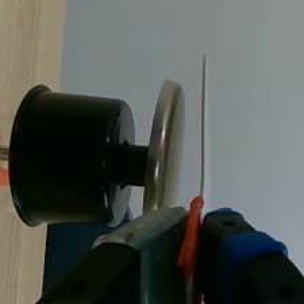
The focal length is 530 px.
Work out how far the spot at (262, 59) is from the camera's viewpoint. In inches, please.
43.2 inches

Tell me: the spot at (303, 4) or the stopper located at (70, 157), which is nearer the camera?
the stopper located at (70, 157)

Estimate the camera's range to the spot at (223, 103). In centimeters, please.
119.6 centimeters

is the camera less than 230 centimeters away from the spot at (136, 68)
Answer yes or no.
yes

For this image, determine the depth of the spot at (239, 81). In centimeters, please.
114.7 centimeters

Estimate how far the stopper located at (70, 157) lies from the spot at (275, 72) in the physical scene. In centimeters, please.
102.8 centimeters

